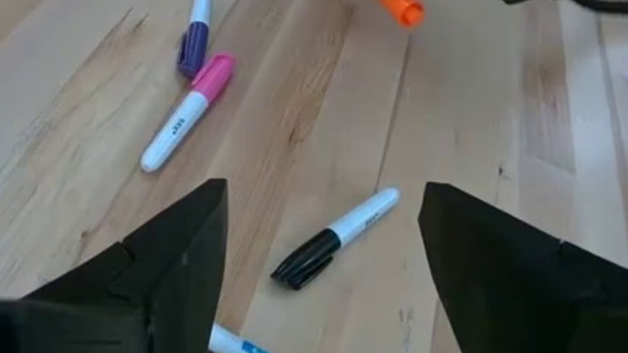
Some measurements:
Gripper should close in on the black-capped white marker at (x=312, y=257). Down or up in the image?
Options: up | down
down
Where the pink-capped marker at (x=213, y=77) currently is, that's where the blue-and-white marker at (x=237, y=350) should go; what's the move in the camera's left/right, up/down and forward/back directions?
Options: 2 cm to the right, 12 cm down, 8 cm forward | 2 cm to the left, 12 cm down, 8 cm forward | 2 cm to the right, 12 cm up, 8 cm forward | 2 cm to the left, 12 cm up, 8 cm forward
2 cm to the left, 12 cm up, 8 cm forward
From the camera's view, is my hand to the right of the purple-capped marker at (x=196, y=35)?
Options: No | Yes
Yes
